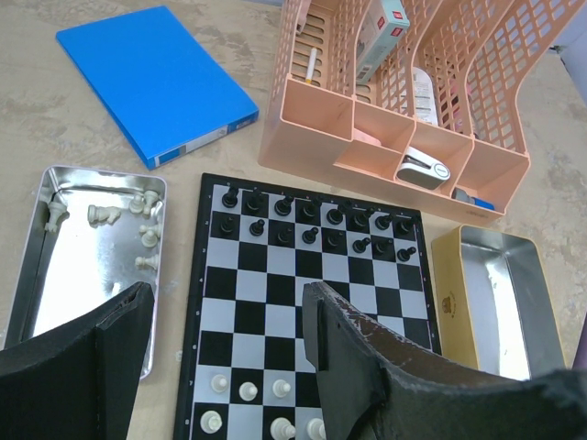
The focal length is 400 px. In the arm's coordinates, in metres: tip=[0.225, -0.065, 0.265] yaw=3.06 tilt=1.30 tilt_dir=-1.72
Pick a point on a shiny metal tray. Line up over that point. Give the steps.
Shiny metal tray: at (78, 268)
Spot straight below the gripper: (178, 366)
Offset right in the image ~ -0.103 m
Offset up in the image ~ 0.087 m
Image right, in the arm's axes = (cos(yaw), sin(yaw)) = (cos(3.06), sin(3.06)) = (-0.997, 0.082)
Image up, in the arm's axes = (-sin(yaw), cos(yaw)) = (-0.082, -0.997)
Move = offset right * image right + offset up * image up = -0.103 * (-0.997, 0.082) + 0.087 * (-0.082, -0.997) = (0.096, -0.095) m
New position = tip + move = (0.225, -0.065) + (0.096, -0.095) = (0.321, -0.160) m
Length of the move = sqrt(0.096**2 + (-0.095)**2) = 0.135 m
Lined up already (within 0.02 m)? 0.135 >= 0.02, so no
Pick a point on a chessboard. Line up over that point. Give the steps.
Chessboard: at (283, 237)
Spot straight below the gripper: (178, 366)
Offset right in the image ~ 0.100 m
Offset up in the image ~ 0.135 m
Image right, in the arm's axes = (cos(yaw), sin(yaw)) = (cos(3.06), sin(3.06)) = (-0.997, 0.082)
Image up, in the arm's axes = (-sin(yaw), cos(yaw)) = (-0.082, -0.997)
Move = offset right * image right + offset up * image up = 0.100 * (-0.997, 0.082) + 0.135 * (-0.082, -0.997) = (-0.111, -0.126) m
New position = tip + move = (0.225, -0.065) + (-0.111, -0.126) = (0.114, -0.191) m
Length of the move = sqrt((-0.111)**2 + (-0.126)**2) = 0.168 m
Lined up already (within 0.02 m)? 0.168 >= 0.02, so no
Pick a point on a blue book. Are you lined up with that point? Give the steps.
Blue book: at (175, 103)
Spot straight below the gripper: (178, 366)
Offset right in the image ~ -0.031 m
Offset up in the image ~ 0.297 m
Image right, in the arm's axes = (cos(yaw), sin(yaw)) = (cos(3.06), sin(3.06)) = (-0.997, 0.082)
Image up, in the arm's axes = (-sin(yaw), cos(yaw)) = (-0.082, -0.997)
Move = offset right * image right + offset up * image up = -0.031 * (-0.997, 0.082) + 0.297 * (-0.082, -0.997) = (0.007, -0.299) m
New position = tip + move = (0.225, -0.065) + (0.007, -0.299) = (0.232, -0.364) m
Length of the move = sqrt(0.007**2 + (-0.299)**2) = 0.299 m
Lined up (within 0.02 m)? 0.299 >= 0.02, so no
